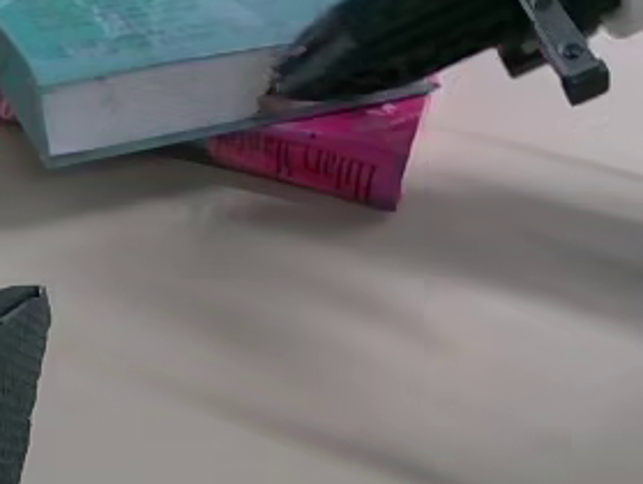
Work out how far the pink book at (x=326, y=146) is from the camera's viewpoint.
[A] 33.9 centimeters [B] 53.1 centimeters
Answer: [A] 33.9 centimeters
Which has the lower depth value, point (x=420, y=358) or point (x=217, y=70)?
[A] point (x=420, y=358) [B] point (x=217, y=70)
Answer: [A] point (x=420, y=358)
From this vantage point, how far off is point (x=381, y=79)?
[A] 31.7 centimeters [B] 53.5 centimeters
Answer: [A] 31.7 centimeters
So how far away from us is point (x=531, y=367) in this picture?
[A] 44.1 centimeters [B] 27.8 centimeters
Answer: [B] 27.8 centimeters
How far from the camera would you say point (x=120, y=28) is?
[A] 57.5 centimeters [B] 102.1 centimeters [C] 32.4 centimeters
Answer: [C] 32.4 centimeters
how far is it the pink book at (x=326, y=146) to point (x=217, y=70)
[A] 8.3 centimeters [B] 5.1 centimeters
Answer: [B] 5.1 centimeters
